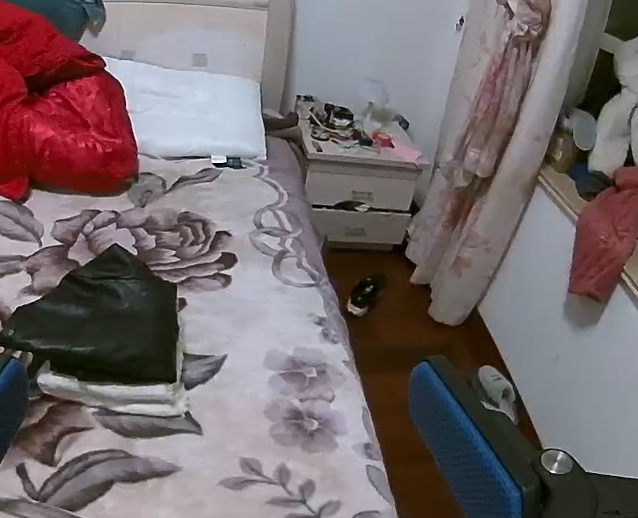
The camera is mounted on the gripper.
Please identify which of the spot at pixel (x=300, y=55) and the spot at pixel (x=319, y=432) is nearest the camera.
Answer:
The spot at pixel (x=319, y=432).
From the camera's point of view, is the glossy black garment @ (x=98, y=318) more than 50 centimeters away? Reply YES or NO.
Answer:
YES.
How far off is the spot at pixel (x=411, y=117) from whoever took this picture? (in centimeters)
Answer:
189 centimeters.
camera to the spot at pixel (x=542, y=319) distance pls
(in centimeters)
Answer:
133 centimeters.
Compared with the spot at pixel (x=224, y=88), is the spot at pixel (x=51, y=188) farther from the camera? Reply YES or NO.
Answer:
NO.
Say whether the spot at pixel (x=369, y=484) is located less than 100 centimeters from the camera that shot this. Reply YES or NO.
Answer:
YES.
How far do you reckon the glossy black garment @ (x=98, y=318) is from the spot at pixel (x=300, y=55)? (in centimeters)
Answer:
128 centimeters.
Estimate the real-world distance between the spot at pixel (x=224, y=88) and the spot at pixel (x=369, y=484). (in centimeters)
Answer:
126 centimeters.
